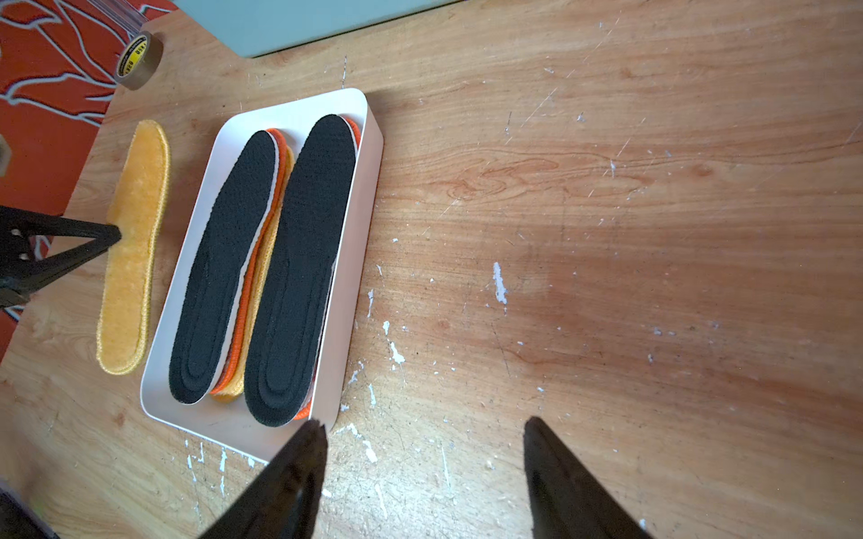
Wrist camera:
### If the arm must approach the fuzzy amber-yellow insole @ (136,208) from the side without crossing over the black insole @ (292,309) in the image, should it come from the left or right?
Left.

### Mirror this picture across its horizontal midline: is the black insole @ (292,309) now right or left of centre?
Left.

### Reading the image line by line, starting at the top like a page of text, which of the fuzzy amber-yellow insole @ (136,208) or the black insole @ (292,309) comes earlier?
The fuzzy amber-yellow insole.

